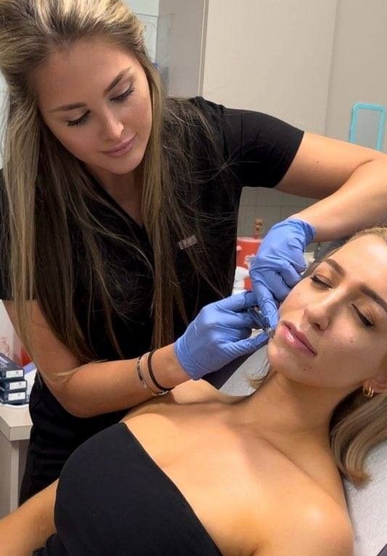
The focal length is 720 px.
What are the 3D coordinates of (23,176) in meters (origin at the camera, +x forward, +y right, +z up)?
(1.31, -0.31, 0.19)

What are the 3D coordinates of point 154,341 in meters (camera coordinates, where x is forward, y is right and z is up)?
(1.46, -0.08, -0.13)

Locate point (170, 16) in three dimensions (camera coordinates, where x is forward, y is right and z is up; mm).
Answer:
(2661, -85, 980)

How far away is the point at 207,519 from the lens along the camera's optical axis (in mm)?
1127

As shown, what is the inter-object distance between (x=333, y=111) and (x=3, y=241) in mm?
1780

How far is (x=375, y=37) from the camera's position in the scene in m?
2.76

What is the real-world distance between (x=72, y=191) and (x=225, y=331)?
417mm

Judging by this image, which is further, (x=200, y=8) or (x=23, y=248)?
(x=200, y=8)

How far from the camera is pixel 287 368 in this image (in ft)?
3.97

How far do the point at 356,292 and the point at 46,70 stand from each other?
64cm

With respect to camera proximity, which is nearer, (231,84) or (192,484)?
(192,484)

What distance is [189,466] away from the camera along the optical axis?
1220mm

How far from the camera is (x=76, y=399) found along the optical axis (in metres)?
1.40

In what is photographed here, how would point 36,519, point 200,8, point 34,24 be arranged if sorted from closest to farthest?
point 34,24
point 36,519
point 200,8

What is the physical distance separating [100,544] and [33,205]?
60 cm

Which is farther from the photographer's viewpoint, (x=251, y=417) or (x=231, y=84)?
(x=231, y=84)

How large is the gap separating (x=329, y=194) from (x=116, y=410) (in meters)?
0.62

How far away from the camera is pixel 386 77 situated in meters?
2.83

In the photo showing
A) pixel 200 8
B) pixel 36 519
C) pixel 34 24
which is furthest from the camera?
pixel 200 8

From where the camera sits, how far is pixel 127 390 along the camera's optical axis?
134 centimetres

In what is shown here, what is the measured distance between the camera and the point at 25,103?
1.27 metres

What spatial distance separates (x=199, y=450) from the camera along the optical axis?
1.26 m

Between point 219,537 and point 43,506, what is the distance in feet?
1.39
